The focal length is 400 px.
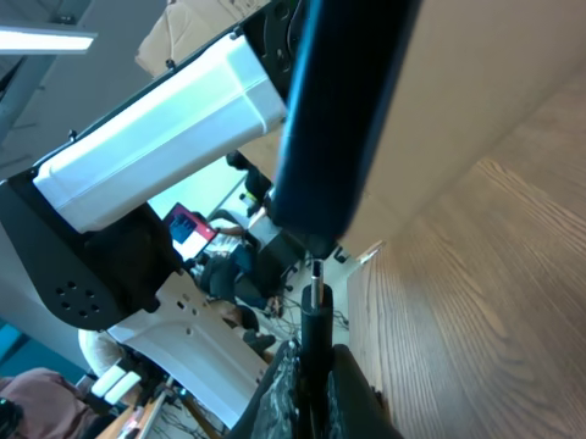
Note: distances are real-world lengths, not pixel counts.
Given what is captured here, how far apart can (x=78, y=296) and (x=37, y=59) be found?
3.579 meters

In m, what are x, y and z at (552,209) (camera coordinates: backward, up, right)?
(-0.527, 0.015, 0.368)

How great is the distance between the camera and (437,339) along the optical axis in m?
0.546

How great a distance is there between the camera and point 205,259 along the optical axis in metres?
2.301

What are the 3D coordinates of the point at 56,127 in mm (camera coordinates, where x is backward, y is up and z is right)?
(-3546, 794, -2021)

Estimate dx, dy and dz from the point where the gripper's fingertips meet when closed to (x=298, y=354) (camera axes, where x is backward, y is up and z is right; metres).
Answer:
(0.012, 0.006, -0.007)

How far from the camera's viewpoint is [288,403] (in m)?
0.064

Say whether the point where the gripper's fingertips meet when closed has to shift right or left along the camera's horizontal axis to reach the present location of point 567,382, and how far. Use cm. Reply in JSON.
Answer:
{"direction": "right", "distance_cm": 25.6}

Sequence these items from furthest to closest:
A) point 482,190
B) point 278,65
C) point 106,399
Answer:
point 106,399 > point 482,190 > point 278,65

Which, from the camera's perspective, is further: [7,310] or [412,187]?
[7,310]

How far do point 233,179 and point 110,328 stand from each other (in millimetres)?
3499

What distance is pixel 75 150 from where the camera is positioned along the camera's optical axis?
271 millimetres

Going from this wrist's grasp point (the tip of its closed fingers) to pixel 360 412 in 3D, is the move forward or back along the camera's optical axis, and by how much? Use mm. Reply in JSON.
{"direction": "back", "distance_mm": 35}

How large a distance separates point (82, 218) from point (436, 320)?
1.601 feet

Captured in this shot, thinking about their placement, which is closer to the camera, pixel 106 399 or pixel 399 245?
pixel 399 245

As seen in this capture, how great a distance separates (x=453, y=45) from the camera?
743 millimetres

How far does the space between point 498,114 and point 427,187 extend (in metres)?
0.207

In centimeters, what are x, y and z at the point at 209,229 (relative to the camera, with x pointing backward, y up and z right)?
(-278.6, -7.1, -56.9)

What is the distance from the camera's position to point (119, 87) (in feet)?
11.331

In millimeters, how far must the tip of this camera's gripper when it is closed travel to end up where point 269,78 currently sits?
167

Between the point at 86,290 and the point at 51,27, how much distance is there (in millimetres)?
3132

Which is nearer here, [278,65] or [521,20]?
[278,65]

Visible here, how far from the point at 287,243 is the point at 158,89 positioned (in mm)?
3355

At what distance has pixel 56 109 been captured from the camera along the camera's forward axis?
3.504 metres

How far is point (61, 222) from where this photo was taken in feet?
0.951

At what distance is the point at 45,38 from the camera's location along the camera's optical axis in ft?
8.863

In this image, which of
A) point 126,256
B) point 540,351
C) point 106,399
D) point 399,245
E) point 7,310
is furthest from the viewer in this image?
point 7,310
